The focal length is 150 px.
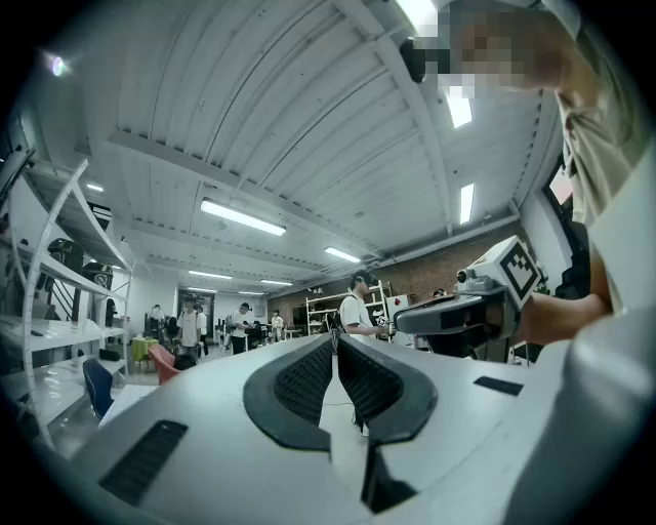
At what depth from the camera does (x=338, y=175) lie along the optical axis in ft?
6.136

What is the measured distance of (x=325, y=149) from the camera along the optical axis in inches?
58.78

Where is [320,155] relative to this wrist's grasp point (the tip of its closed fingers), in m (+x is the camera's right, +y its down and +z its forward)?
(-0.129, -1.243, 1.451)

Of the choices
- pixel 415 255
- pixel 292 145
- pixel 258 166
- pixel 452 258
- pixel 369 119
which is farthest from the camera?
pixel 415 255

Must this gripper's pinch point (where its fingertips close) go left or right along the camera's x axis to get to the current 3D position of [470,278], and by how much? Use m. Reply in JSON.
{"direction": "right", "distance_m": 0.210}

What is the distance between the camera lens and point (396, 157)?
1606 mm

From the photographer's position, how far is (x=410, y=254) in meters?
3.991

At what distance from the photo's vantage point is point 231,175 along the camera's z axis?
5.048ft

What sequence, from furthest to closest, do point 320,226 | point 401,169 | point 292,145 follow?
point 320,226 > point 401,169 > point 292,145

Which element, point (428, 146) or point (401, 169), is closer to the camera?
point (428, 146)

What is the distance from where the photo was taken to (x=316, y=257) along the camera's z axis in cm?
445.4

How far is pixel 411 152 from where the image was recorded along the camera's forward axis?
152.2 centimetres

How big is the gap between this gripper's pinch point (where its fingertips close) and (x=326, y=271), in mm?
4922

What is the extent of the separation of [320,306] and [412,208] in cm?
428.6

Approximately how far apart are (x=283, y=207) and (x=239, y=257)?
104.78 inches

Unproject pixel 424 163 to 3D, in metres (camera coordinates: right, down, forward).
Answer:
(1.236, -1.273, 1.662)

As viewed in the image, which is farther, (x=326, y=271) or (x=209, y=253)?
(x=326, y=271)

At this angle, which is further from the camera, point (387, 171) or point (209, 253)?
point (209, 253)

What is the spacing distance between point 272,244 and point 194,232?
170.2 centimetres

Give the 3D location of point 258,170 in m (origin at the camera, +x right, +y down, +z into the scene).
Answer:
(-0.881, -1.092, 1.638)

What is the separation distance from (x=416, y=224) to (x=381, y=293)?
1928 mm

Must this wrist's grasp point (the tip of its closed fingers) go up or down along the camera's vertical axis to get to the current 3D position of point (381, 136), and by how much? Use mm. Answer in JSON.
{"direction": "up", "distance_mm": 1379}

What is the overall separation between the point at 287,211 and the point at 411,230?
2.769 metres

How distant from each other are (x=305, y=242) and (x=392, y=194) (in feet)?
6.933

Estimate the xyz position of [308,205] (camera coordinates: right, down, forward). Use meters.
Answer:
(-0.365, -0.866, 2.367)

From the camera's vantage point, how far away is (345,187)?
2.063 metres

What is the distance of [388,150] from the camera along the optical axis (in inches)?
59.77
